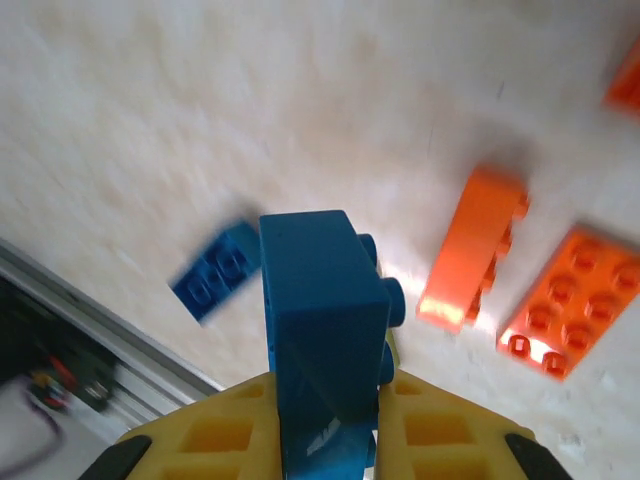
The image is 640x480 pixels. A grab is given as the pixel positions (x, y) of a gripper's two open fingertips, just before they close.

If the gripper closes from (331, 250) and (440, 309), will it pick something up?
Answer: No

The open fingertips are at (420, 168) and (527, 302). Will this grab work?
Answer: Yes

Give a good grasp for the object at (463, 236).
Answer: [[422, 224], [528, 262]]

